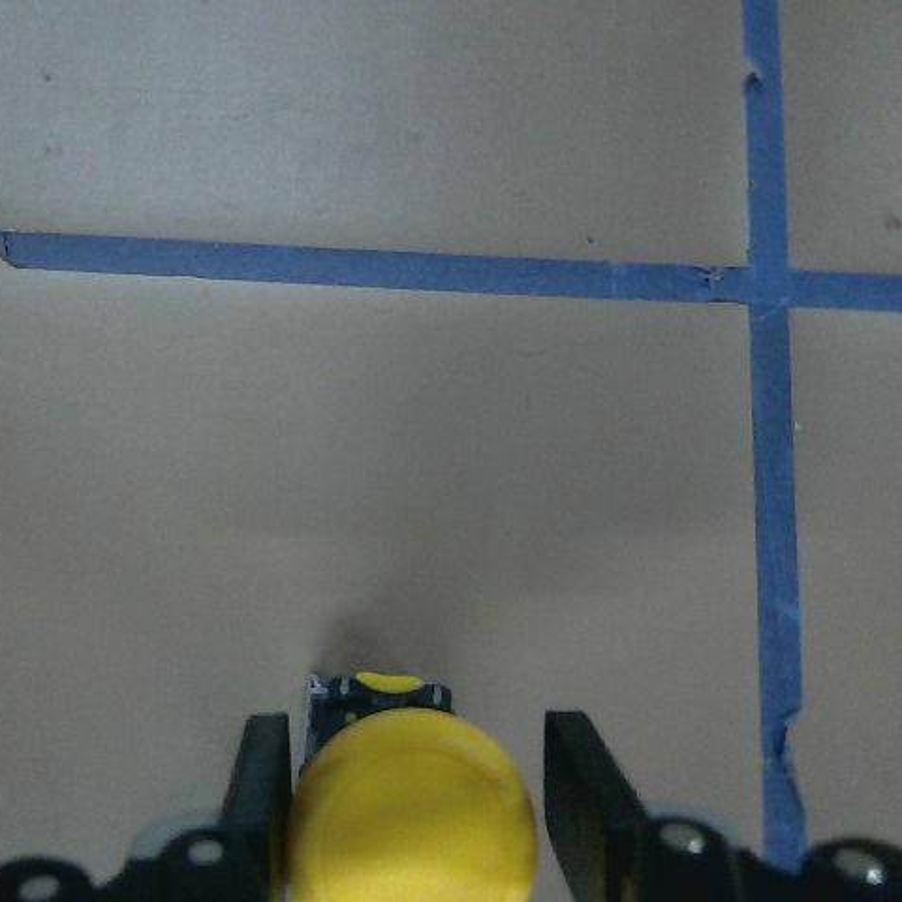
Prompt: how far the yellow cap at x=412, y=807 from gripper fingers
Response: 1.9 centimetres in a straight line.

